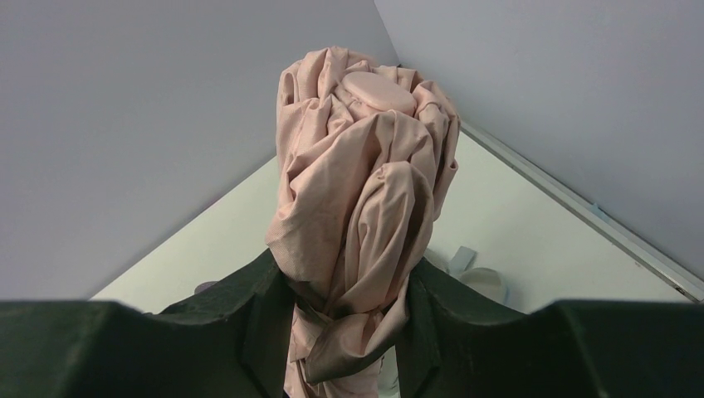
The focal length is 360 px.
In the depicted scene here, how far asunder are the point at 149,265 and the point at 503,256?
721 millimetres

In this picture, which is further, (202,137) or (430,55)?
(202,137)

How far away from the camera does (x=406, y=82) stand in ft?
0.387

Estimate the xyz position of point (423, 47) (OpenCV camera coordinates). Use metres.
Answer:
(0.131, -0.265, 0.630)

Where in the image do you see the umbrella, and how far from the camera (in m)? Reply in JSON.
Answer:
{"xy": [366, 166], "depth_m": 0.092}

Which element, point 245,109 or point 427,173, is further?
point 245,109

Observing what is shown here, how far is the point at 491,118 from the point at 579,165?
0.534 ft

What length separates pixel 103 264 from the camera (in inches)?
31.49

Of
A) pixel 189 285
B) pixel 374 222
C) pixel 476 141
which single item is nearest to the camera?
pixel 374 222

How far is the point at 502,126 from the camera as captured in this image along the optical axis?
550 mm

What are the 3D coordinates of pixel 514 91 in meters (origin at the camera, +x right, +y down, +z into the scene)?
(0.215, -0.139, 0.466)

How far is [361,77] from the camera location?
10.8cm

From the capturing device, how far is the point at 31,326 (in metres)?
0.032

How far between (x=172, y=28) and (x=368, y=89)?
617mm

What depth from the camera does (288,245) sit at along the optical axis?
9.3cm

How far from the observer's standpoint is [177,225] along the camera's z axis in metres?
0.821

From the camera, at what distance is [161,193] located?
75.7cm

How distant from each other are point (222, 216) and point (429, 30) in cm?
53.7
